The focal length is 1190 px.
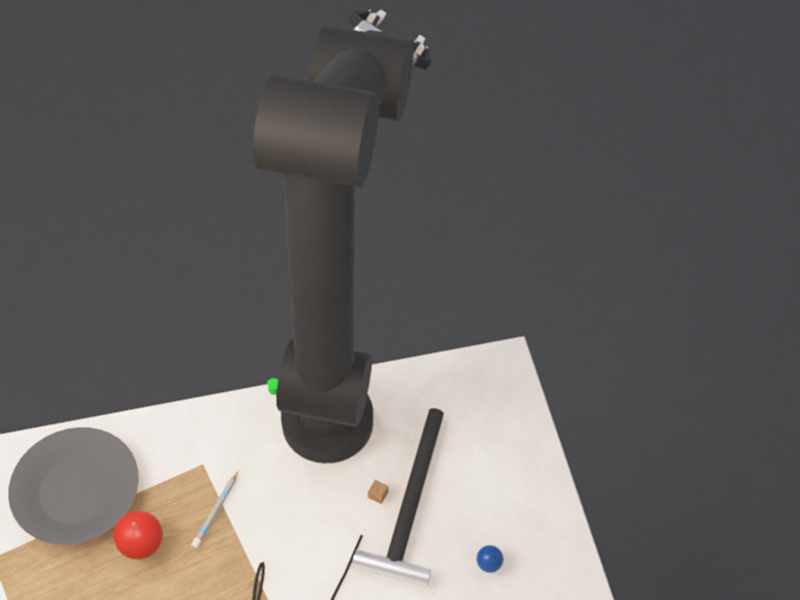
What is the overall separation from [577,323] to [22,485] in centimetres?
164.3

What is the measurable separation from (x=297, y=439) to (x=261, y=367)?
3.847 ft

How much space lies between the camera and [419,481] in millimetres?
1775

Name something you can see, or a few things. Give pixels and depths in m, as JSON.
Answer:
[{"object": "ball", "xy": [489, 558], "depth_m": 1.695}, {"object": "hammer", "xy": [406, 515], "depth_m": 1.743}]

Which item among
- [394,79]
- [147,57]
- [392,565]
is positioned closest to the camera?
[394,79]

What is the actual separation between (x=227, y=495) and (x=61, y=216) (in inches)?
65.14

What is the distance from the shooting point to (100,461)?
180.5cm

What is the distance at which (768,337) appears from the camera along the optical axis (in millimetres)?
3033

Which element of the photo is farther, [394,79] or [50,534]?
[50,534]

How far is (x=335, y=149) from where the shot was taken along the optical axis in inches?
51.04

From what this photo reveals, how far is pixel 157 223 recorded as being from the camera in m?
3.200

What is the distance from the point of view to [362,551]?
1713 mm

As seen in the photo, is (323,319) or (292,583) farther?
(292,583)

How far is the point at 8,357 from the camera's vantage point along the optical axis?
2.958 metres

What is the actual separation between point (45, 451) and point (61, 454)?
2.4 cm

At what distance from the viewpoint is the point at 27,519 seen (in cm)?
173.7

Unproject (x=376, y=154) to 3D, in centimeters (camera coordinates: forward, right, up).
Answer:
(335.0, -6.6, 40.8)

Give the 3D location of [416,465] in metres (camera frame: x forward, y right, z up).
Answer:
(1.790, 0.025, -0.248)
